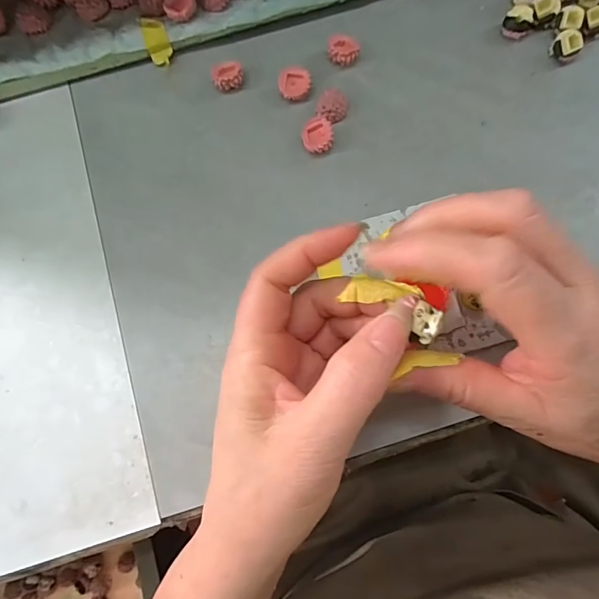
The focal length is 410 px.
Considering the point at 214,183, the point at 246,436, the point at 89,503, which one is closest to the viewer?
the point at 246,436

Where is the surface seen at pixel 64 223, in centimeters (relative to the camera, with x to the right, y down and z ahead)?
(-14.8, -4.8, 25.8)

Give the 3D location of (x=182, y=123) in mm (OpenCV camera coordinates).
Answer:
(-76, -114, 267)

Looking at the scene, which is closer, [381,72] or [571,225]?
[571,225]

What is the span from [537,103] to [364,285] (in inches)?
7.03

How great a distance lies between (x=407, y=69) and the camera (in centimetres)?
26.1

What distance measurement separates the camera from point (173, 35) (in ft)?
0.871

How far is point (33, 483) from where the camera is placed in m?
0.226

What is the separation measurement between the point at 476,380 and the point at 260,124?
0.201 metres

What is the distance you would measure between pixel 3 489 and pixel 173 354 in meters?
0.117

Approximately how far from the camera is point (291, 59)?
0.270 meters

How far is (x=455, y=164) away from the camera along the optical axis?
24.5cm

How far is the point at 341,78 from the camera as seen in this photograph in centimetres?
26.3

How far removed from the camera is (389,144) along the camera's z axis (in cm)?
25.3

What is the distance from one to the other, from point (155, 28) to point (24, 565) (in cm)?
32.1

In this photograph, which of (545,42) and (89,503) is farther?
(545,42)

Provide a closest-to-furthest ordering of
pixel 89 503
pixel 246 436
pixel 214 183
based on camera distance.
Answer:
1. pixel 246 436
2. pixel 89 503
3. pixel 214 183

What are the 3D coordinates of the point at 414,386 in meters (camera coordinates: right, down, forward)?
(0.045, 0.034, 0.160)

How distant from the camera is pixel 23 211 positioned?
26.4 centimetres

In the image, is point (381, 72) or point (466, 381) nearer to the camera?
point (466, 381)

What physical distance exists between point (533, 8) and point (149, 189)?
26.5 centimetres

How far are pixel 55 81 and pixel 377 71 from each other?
0.211m

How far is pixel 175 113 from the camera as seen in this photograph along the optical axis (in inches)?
10.58
